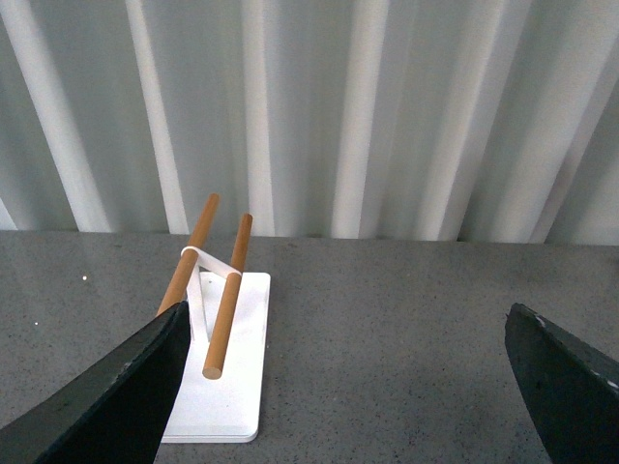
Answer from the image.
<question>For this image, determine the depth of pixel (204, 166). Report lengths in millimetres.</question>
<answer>618</answer>
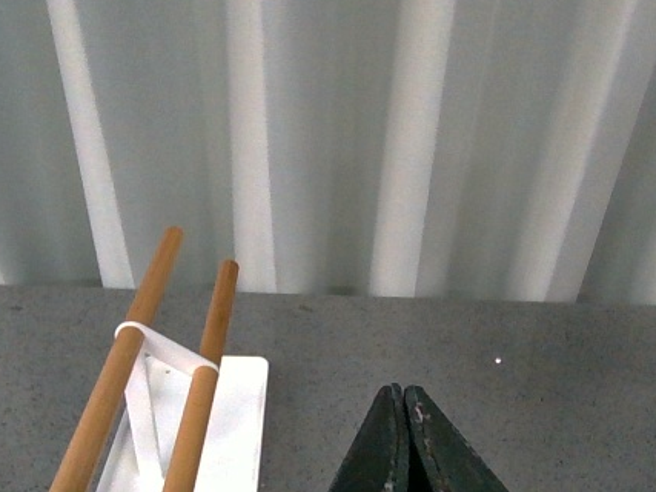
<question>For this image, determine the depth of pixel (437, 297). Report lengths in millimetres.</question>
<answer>656</answer>
